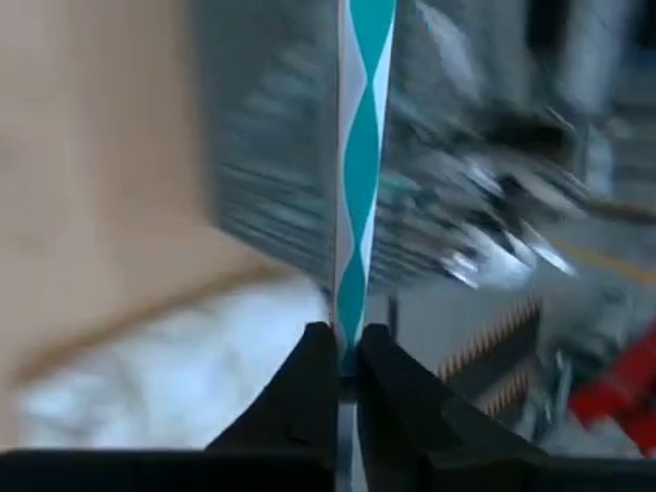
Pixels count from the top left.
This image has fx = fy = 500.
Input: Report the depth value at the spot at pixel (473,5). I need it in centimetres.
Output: It's roughly 23.5 cm from the lens.
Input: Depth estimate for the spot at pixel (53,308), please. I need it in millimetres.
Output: The camera is 281 mm from the spot at pixel (53,308).
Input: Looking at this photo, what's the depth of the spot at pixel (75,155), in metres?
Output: Close to 0.265 m.
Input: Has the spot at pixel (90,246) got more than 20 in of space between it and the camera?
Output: nope
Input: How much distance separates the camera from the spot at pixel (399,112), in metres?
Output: Its depth is about 0.262 m.
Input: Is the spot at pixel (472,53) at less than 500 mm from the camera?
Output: yep
